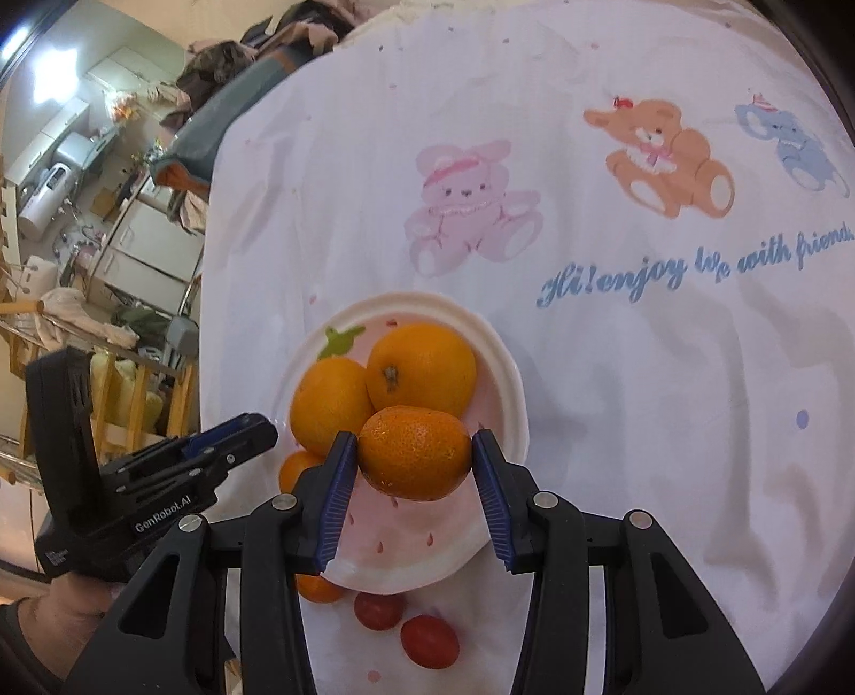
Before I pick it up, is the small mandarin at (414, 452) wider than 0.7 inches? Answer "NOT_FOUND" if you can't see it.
Yes.
